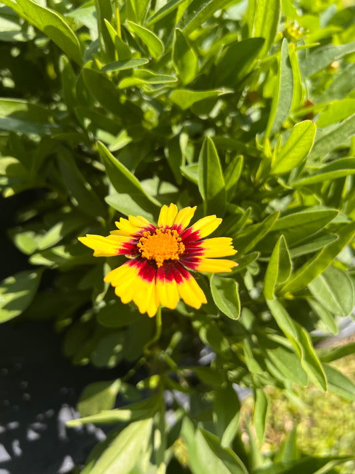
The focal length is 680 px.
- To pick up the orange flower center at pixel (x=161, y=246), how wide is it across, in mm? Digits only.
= 15
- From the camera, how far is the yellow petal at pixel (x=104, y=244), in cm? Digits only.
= 20.0
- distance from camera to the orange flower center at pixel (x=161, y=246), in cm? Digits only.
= 21.0
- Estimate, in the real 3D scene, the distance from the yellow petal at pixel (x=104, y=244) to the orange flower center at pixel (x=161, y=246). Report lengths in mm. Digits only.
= 20
